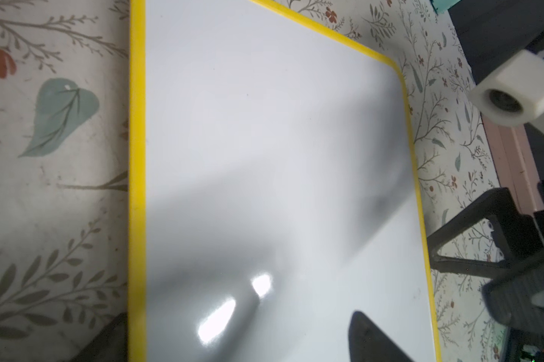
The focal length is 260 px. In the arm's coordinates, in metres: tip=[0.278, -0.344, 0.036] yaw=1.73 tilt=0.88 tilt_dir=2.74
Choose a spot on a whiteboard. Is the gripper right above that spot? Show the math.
Whiteboard: pixel (278, 237)
Spot straight below the gripper: (213, 313)
Gap right in the image ≈ 0.033 m
Gap up in the image ≈ 0.031 m
Image right, in the arm's axes = (cos(yaw), sin(yaw)) = (cos(1.73), sin(1.73)) = (-0.159, 0.987)
Image up, in the arm's axes = (-sin(yaw), cos(yaw)) = (-0.987, -0.159)
Move = gap right × image right + gap up × image up = 0.033 × (-0.159, 0.987) + 0.031 × (-0.987, -0.159) = (-0.036, 0.028) m
New position = tip + move = (0.278, -0.344) + (-0.036, 0.028) = (0.242, -0.316) m
Distance to move = √((-0.036)² + 0.028²) = 0.046 m
Lined up (within 0.02 m)? 0.046 ≥ 0.02, so no
